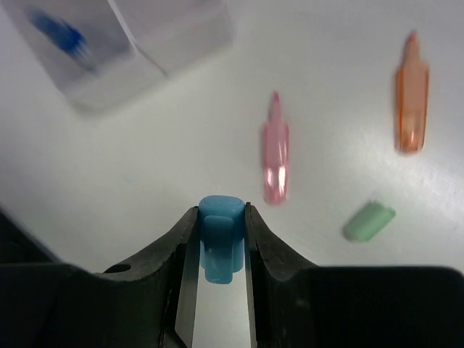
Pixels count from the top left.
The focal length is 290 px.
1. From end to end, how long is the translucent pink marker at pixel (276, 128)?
124 mm
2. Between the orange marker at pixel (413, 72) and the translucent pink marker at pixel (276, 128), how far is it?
149 mm
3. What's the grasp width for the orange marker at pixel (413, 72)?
31 mm
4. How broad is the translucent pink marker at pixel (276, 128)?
26 mm
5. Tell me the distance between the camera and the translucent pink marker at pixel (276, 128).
314 mm
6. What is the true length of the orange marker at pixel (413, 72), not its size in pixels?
128 mm
